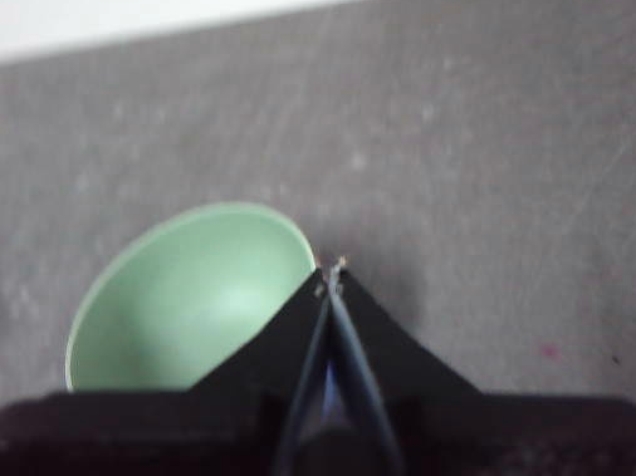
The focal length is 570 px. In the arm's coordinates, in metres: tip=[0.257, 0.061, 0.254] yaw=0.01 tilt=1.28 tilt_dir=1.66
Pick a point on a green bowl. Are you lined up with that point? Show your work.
Green bowl: pixel (201, 281)
Where the gripper would land if lowered vertically: below the picture
Gap right in the picture ≈ -0.134 m
Gap up in the picture ≈ 0.168 m
Picture right, in the arm's axes = (cos(yaw), sin(yaw)) = (cos(0.01), sin(0.01)) = (1.000, 0.010)
Picture up, in the arm's axes = (-sin(yaw), cos(yaw)) = (-0.010, 1.000)
Move = gap right × picture right + gap up × picture up = -0.134 × (1.000, 0.010) + 0.168 × (-0.010, 1.000) = (-0.136, 0.167) m
Target = tip + move = (0.257, 0.061) + (-0.136, 0.167) = (0.121, 0.228) m
Length of the move = √((-0.136)² + 0.167²) = 0.215 m
Lined up (within 0.02 m)? 0.215 ≥ 0.02, so no
